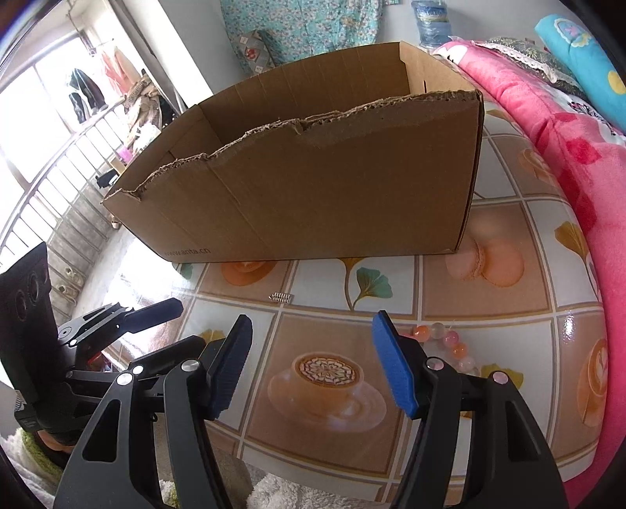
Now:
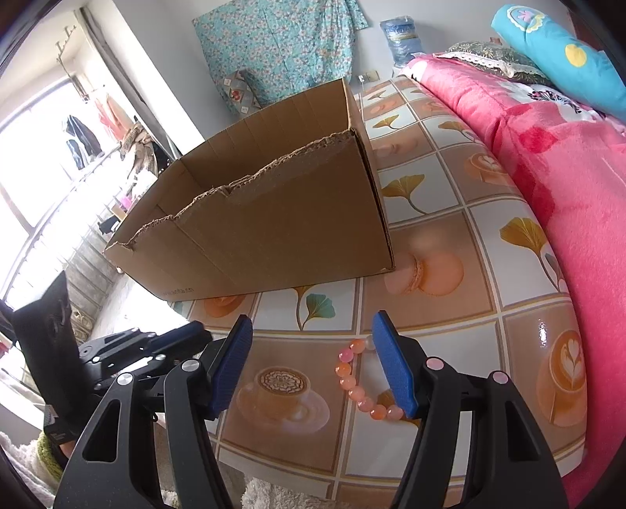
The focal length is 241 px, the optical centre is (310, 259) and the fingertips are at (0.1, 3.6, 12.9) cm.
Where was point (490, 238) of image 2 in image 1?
[545, 236]
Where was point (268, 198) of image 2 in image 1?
[352, 148]
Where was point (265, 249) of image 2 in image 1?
[323, 211]
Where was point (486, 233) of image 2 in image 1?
[542, 230]
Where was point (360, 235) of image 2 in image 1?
[441, 210]
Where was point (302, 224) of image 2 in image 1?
[382, 186]
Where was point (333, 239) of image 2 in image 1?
[411, 210]
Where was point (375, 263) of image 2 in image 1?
[441, 242]
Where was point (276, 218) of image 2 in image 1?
[353, 174]
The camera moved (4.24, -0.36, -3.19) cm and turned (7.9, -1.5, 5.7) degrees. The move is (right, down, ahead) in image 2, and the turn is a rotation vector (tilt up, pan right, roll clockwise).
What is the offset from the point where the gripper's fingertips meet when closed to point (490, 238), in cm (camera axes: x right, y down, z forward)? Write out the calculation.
Match in image 1: (545, 236)
Lens distortion: too large to triangulate
Depth by eye ≈ 14.3 cm
Right of the camera ≈ 13.4 cm
Down from the camera ≈ -1.6 cm
Offset = (right, down, depth) - fingertips = (13.4, -1.6, 14.3) - (0.1, 3.6, 12.9) = (13.3, -5.2, 1.4) cm
Between the fingers? no
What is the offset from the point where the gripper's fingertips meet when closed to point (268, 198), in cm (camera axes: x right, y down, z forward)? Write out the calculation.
Match in image 1: (352, 148)
Lens distortion: small
With the camera's turn undone = (352, 148) rotated by (-7.9, 1.5, -5.7) degrees = (347, 182)
Shift in x = 347 - 268 = 79 px
Pixels from centre = 347 - 310 = 37 px
Depth = (focal length × move right - pixels from centre × move ahead) / shift = (241 × 4.24 - 37 × (-3.19)) / 79 = (1021.84 - (-118.03)) / 79 = 1139.87 / 79 = 14.4 cm
Right of the camera = (x - centre x) × depth / focal length = (268 - 310) × 14.4 / 241 = -2.5 cm
Down from the camera = (y - centre y) × depth / focal length = (198 - 259) × 14.4 / 241 = -3.6 cm
Offset = (right, down, depth) - fingertips = (-2.5, -3.6, 14.4) - (0.1, 3.6, 12.9) = (-2.6, -7.2, 1.5) cm
Between the fingers? no
